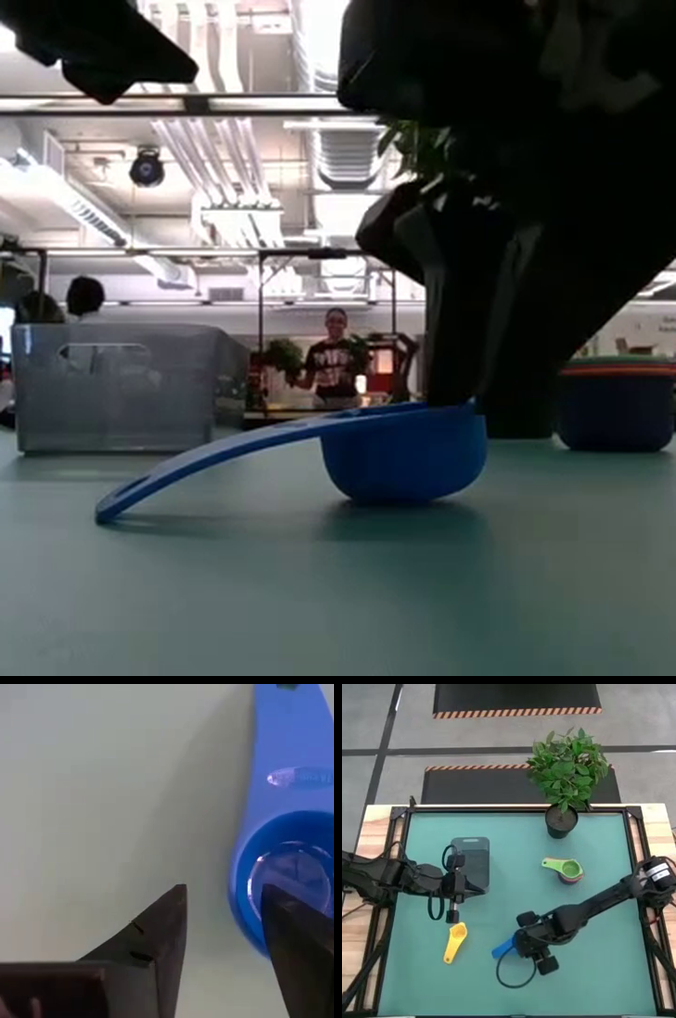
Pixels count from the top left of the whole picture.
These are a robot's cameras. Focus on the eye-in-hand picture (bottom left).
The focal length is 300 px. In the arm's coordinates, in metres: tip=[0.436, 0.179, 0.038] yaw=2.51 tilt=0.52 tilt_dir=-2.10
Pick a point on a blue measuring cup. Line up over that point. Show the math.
Blue measuring cup: at (314, 884)
Spot straight below the gripper: (230, 901)
Error right in the picture ≈ 0.036 m
Error up in the picture ≈ 0.007 m
Picture right, in the arm's axes = (cos(yaw), sin(yaw)) = (cos(2.51), sin(2.51)) = (-0.807, 0.590)
Picture up, in the arm's axes = (-sin(yaw), cos(yaw)) = (-0.590, -0.807)
Move = error right · picture right + error up · picture up = 0.036 · (-0.807, 0.590) + 0.007 · (-0.590, -0.807) = (-0.033, 0.016) m
Target = tip + move = (0.436, 0.179) + (-0.033, 0.016) = (0.403, 0.195) m
Distance to move = √((-0.033)² + 0.016²) = 0.037 m
Lined up before moving (within 0.02 m)? 0.037 ≥ 0.02, so no
